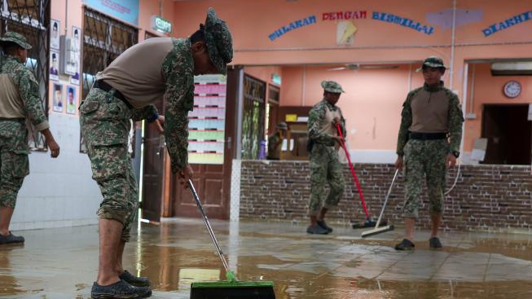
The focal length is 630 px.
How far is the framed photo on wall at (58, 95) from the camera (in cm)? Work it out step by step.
Edge pixels: (59, 81), (57, 112)
True size ≈ 35.9 cm
Size in the image = √((59 - 57)² + (112 - 81)²) = 31 px
Depth = focal length · true size / size in the image = 630 · 35.9 / 31 = 729.6 cm
